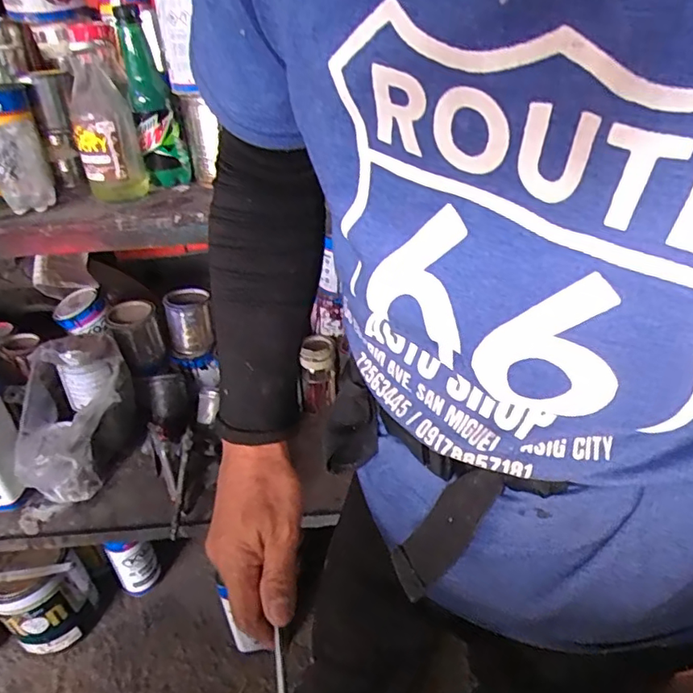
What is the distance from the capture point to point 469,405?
0.254 meters

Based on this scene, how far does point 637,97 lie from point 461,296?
85mm

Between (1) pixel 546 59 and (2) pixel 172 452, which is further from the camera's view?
(2) pixel 172 452

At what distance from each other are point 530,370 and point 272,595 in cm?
24.7

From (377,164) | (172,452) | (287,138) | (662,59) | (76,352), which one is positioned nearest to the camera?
(662,59)

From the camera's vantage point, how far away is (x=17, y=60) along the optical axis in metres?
0.762

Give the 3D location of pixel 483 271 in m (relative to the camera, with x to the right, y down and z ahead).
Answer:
(0.049, -0.027, 0.194)

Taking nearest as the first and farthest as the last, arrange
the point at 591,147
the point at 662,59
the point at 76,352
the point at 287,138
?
the point at 662,59
the point at 591,147
the point at 287,138
the point at 76,352

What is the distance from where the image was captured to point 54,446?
99.5 cm

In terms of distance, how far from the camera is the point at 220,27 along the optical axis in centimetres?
28.4

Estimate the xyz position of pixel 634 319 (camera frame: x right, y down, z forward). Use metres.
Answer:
(0.090, -0.008, 0.170)

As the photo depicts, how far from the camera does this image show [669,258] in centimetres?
15.4

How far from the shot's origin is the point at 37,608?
3.392 feet

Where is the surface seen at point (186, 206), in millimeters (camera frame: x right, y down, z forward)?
(-187, -164, 632)

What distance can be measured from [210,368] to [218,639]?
56.7 centimetres

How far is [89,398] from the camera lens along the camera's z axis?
3.259 feet

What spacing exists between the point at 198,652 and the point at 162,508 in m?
0.343

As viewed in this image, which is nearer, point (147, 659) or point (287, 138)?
point (287, 138)

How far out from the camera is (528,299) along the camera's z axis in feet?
0.601

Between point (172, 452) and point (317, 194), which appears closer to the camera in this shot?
point (317, 194)

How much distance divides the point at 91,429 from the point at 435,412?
0.865m

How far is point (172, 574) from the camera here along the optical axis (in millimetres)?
1244

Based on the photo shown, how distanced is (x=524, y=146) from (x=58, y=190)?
71.3 centimetres
